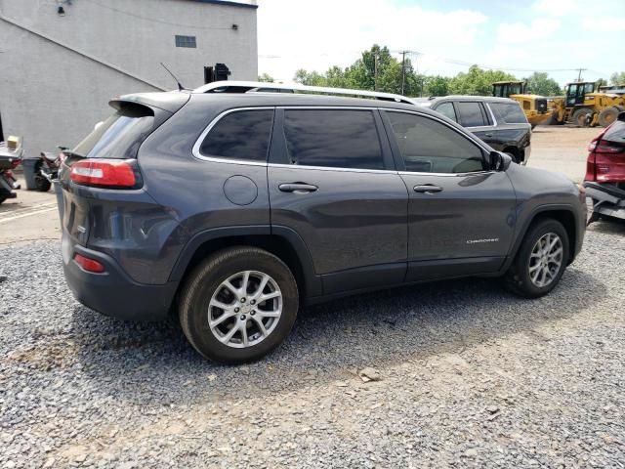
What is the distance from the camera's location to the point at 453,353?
3.27 meters

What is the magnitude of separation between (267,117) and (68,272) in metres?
1.64

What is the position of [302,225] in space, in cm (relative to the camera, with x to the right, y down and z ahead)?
(-7, -6, 304)

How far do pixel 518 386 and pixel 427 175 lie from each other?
5.35 feet

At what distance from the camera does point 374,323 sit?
12.1ft

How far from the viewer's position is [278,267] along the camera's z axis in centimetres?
301

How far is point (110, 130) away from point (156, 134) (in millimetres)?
461

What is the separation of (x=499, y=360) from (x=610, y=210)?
4416 mm

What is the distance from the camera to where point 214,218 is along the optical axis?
2775 millimetres

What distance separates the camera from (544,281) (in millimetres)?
4246

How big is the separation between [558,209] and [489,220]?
2.82ft

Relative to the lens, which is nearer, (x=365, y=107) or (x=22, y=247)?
(x=365, y=107)

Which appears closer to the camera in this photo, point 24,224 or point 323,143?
point 323,143

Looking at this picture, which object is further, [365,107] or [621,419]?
[365,107]

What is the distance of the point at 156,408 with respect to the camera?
8.53ft

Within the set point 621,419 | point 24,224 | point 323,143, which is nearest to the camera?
point 621,419

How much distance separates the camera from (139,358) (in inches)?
122

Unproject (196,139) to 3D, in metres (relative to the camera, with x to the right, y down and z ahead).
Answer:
(-0.72, -0.59, 2.84)

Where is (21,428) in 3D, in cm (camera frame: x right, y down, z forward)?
(-152, 101, 239)

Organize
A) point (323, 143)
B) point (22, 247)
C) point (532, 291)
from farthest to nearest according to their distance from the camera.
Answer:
point (22, 247)
point (532, 291)
point (323, 143)

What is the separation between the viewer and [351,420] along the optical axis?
2.53 metres

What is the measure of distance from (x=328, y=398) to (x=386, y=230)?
4.19 ft

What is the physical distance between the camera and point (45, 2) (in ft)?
51.3
